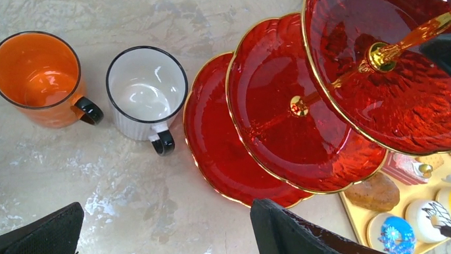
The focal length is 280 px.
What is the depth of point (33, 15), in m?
0.386
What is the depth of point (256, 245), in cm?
39.7
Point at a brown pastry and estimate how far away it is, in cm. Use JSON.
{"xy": [374, 195], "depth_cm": 42.4}
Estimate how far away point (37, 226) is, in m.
0.104
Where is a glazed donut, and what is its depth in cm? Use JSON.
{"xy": [392, 240], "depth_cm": 40.1}
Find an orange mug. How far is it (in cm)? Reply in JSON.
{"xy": [33, 66], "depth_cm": 34.4}
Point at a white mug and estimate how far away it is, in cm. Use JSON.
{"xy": [146, 76], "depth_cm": 36.4}
